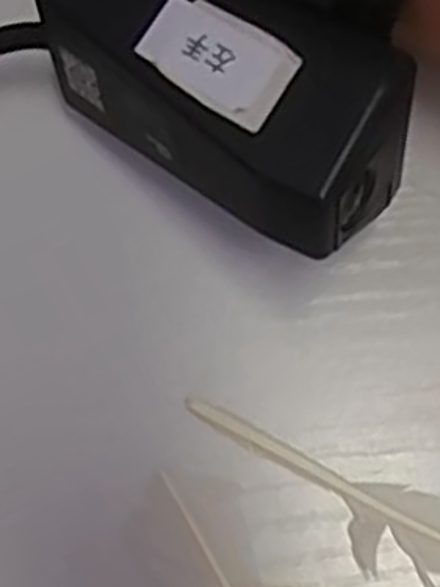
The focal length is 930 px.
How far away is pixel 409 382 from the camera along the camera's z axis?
0.184 meters

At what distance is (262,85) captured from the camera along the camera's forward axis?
0.157 meters

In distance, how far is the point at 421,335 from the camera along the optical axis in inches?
7.34

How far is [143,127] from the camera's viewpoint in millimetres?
176

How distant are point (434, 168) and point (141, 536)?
0.094 metres

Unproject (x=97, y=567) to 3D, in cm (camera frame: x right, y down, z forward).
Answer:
(-2.4, 5.4, 17.9)

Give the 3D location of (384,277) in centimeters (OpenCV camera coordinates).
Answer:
(3.4, -0.3, 19.0)

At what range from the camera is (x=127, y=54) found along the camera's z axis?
0.552 ft

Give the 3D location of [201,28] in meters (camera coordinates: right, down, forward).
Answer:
(-0.003, -0.045, 0.164)

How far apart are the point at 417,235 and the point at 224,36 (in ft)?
0.192

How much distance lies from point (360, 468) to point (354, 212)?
0.052 m

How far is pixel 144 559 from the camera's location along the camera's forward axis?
0.178 m

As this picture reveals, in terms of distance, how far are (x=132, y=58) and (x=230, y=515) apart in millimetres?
87

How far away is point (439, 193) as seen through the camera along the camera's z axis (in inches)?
7.55

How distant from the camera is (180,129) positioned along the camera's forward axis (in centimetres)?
17.0

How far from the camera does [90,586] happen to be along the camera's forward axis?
7.02 inches
